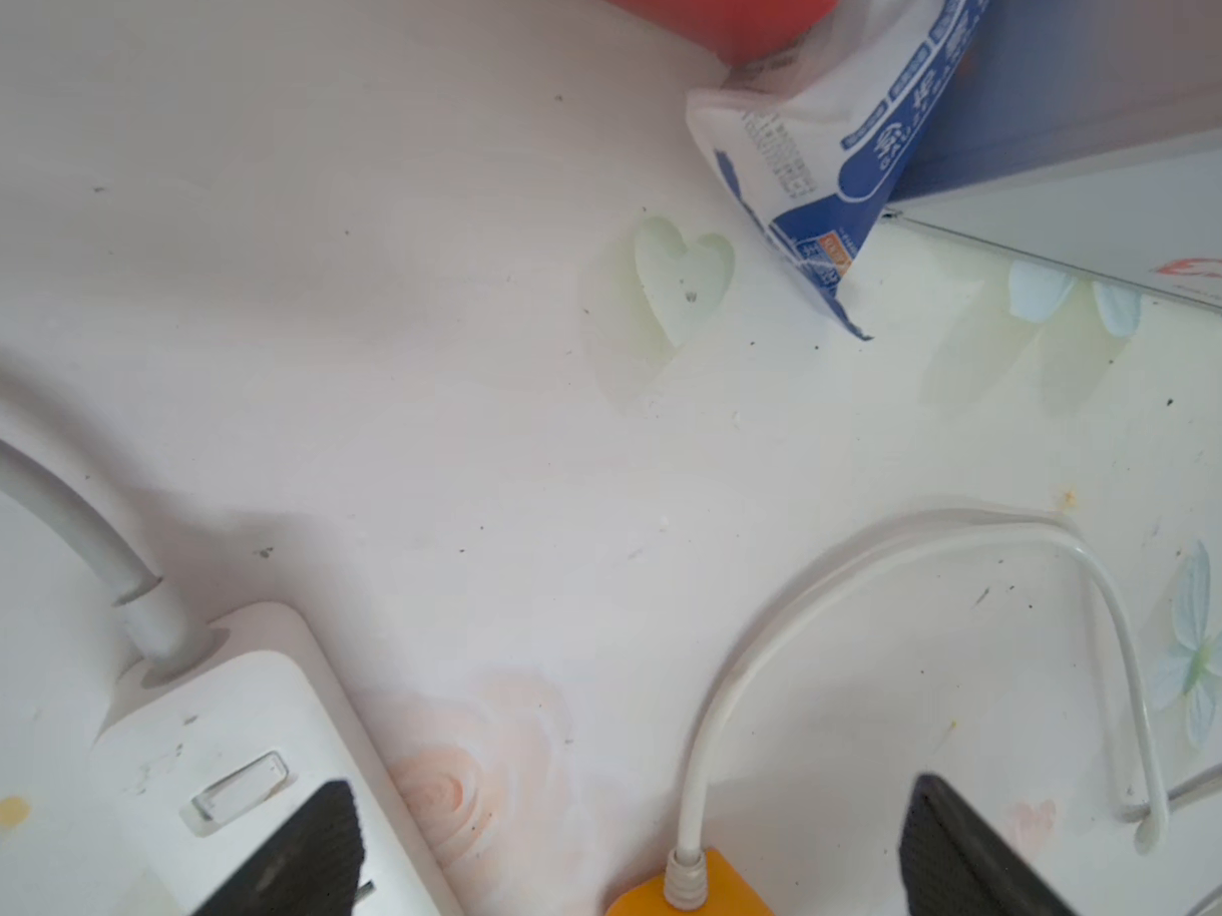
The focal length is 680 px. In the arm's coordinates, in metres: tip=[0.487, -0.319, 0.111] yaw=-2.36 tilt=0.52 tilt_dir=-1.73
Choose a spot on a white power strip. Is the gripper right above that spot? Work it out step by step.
White power strip: pixel (215, 749)
Spot straight below the gripper: (486, 578)
Offset right in the image ≈ -0.062 m
Offset up in the image ≈ -0.016 m
Image right, in the arm's axes = (cos(yaw), sin(yaw)) = (cos(-2.36), sin(-2.36)) = (-0.710, -0.704)
Image up, in the arm's axes = (-sin(yaw), cos(yaw)) = (0.704, -0.710)
Move = offset right × image right + offset up × image up = -0.062 × (-0.710, -0.704) + (-0.016) × (0.704, -0.710) = (0.033, 0.055) m
Goal = tip + move = (0.487, -0.319) + (0.033, 0.055) = (0.520, -0.264) m
Distance to move = √(0.033² + 0.055²) = 0.064 m
Lined up (within 0.02 m)? 0.064 ≥ 0.02, so no
